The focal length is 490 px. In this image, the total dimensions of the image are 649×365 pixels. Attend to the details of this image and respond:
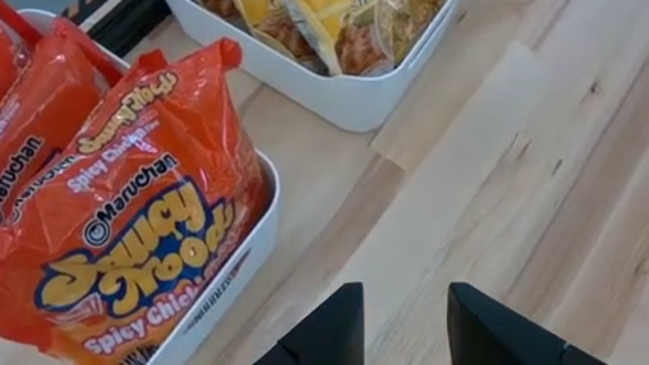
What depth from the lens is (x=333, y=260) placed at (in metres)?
0.327

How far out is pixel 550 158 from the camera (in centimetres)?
35.5

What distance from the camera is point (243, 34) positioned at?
32.1 cm

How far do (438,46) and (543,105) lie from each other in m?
0.094

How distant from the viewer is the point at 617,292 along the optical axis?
31.5cm

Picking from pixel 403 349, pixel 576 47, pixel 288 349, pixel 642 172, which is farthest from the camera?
pixel 576 47

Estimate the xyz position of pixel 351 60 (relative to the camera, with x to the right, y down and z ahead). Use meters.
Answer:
(0.018, -0.076, 0.315)

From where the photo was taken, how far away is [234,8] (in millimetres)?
351

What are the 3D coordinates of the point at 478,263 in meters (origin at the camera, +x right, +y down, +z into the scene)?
(0.104, 0.055, 0.324)

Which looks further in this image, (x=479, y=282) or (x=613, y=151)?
(x=613, y=151)

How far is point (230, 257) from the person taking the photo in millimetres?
247

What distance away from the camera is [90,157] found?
0.640 feet

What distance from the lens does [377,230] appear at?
33.5cm

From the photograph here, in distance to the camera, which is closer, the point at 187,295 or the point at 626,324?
the point at 187,295

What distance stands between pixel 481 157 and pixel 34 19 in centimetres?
29.6

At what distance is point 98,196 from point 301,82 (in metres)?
0.169

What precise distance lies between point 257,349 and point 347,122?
0.162m

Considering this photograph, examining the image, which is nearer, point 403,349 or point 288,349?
point 288,349

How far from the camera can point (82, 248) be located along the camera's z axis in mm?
190

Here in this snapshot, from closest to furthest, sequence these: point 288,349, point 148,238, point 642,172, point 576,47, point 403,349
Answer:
point 288,349, point 148,238, point 403,349, point 642,172, point 576,47

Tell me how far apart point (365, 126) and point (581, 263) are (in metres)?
0.177

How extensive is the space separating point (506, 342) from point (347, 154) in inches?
11.38

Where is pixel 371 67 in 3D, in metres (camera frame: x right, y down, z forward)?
(0.031, -0.072, 0.318)
